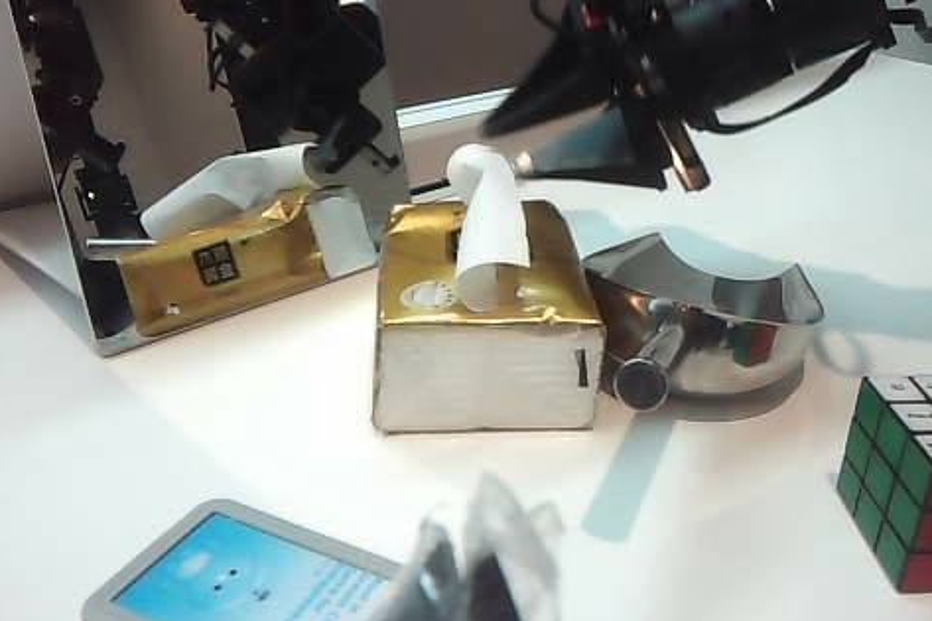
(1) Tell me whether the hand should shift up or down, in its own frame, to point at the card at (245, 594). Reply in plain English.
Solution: Move down.
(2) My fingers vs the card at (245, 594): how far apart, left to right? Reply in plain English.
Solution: Should be 9.6 cm to the left.
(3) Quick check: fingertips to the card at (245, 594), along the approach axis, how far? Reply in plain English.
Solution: About 14.3 cm along the axis.
